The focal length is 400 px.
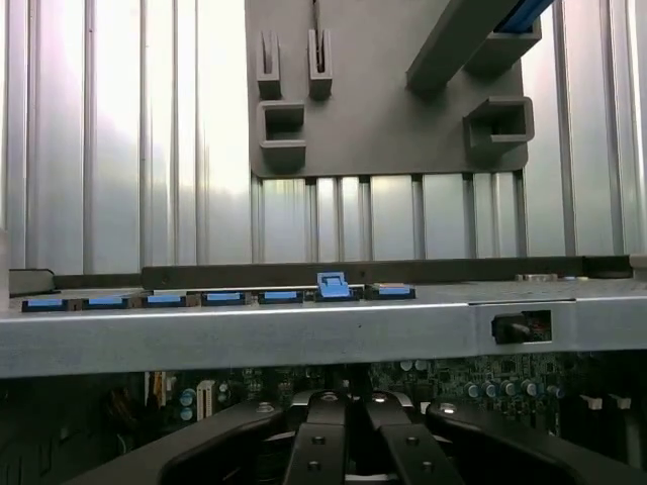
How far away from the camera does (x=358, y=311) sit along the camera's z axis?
121mm

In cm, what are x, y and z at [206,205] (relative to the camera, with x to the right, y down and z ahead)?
(-8.4, -3.0, 28.9)

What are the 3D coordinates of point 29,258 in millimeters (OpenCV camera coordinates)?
(-206, 8, 277)

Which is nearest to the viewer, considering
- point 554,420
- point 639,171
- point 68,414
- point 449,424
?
point 449,424

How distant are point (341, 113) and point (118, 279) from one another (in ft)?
0.653

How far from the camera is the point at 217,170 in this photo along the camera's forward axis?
291mm

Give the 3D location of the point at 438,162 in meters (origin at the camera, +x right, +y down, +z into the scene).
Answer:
(0.087, -0.064, 0.298)

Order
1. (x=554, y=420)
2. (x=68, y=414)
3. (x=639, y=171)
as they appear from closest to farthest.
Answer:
(x=68, y=414) < (x=554, y=420) < (x=639, y=171)

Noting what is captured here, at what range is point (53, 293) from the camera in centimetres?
26.9

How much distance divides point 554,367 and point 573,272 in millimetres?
69

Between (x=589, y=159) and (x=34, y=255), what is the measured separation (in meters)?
0.421

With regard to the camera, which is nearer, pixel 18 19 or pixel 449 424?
pixel 449 424

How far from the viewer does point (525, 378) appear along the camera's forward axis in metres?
0.276

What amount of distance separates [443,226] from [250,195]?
14.6cm

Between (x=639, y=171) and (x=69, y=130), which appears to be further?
(x=639, y=171)

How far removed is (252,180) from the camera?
293 mm

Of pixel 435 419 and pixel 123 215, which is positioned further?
pixel 123 215

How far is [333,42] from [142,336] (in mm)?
262

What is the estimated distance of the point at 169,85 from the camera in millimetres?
293

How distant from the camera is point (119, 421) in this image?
19.5 cm

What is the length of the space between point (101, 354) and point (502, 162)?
291 millimetres

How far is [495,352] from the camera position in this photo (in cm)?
12.5

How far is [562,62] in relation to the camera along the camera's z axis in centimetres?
31.4
